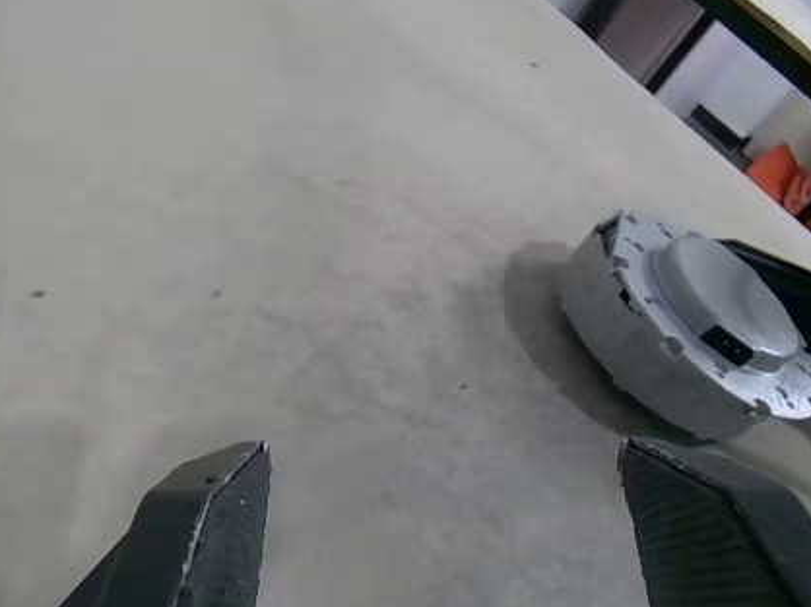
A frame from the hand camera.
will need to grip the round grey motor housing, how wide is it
8.2 centimetres
